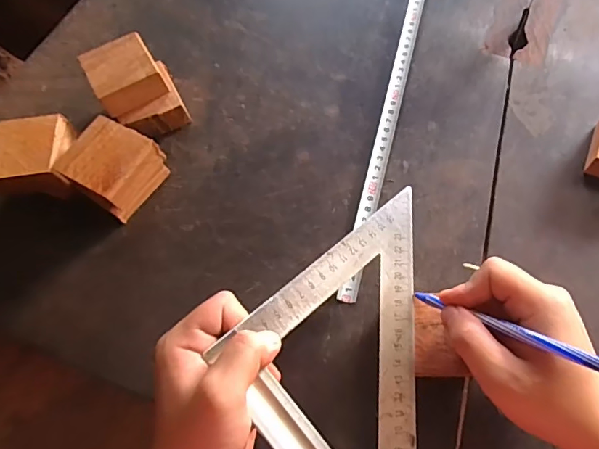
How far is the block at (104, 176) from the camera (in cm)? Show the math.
Edge pixels: (77, 137), (153, 193)
True size ≈ 7.8 cm
Size in pixels = sqrt((153 - 77)^2 + (193 - 137)^2) = 94 px
Focal length ≈ 470 px
Distance from the camera = focal length * true size / size in pixels = 470 * 7.8 / 94 = 39.0 cm
